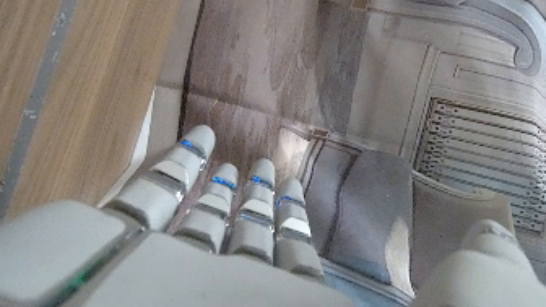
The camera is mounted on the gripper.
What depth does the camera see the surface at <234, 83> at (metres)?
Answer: 0.530
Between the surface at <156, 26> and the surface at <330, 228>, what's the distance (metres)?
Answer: 0.323
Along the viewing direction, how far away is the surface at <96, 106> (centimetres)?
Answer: 35.0
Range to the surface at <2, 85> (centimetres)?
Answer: 22.1
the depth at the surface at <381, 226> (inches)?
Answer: 20.0
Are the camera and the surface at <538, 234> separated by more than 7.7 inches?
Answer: yes
